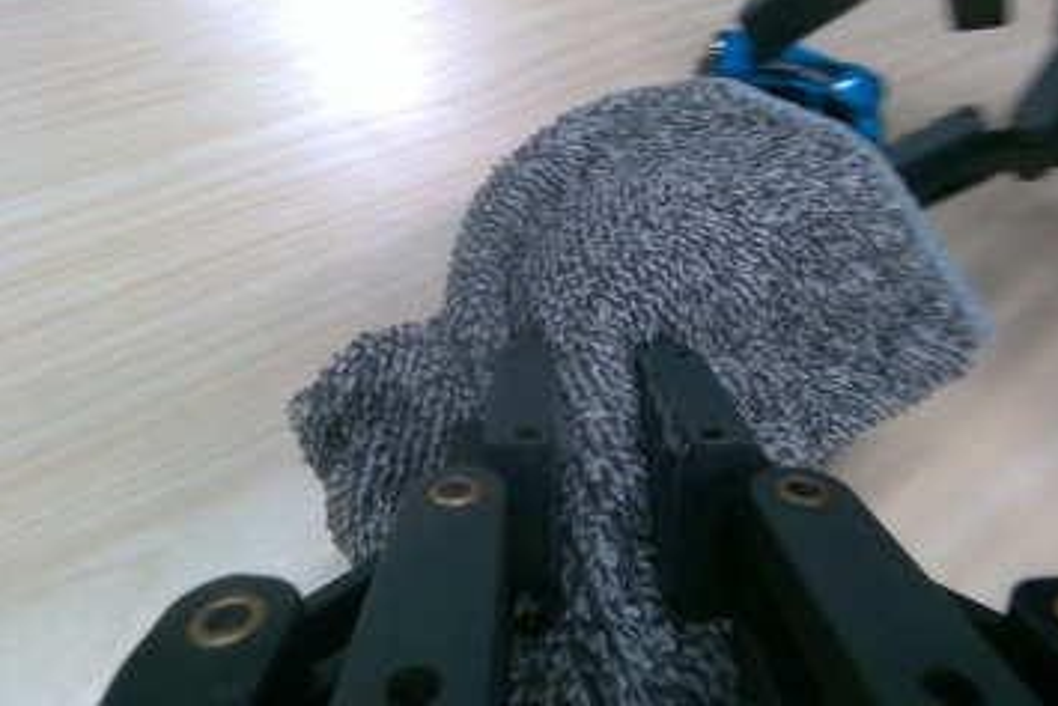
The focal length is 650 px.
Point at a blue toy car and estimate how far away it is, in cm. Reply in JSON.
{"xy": [830, 87], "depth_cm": 23.5}
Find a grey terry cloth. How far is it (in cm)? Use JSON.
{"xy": [695, 218], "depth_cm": 10.8}
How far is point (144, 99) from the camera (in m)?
0.223
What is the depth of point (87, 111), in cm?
21.6
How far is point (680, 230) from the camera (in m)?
0.106
